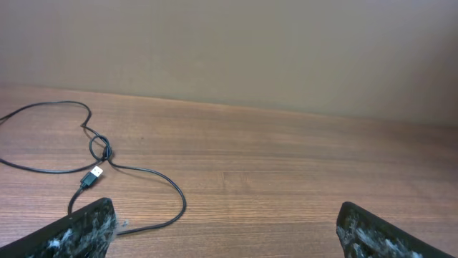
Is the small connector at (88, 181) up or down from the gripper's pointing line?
Down.
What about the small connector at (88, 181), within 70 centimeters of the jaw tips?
Yes.
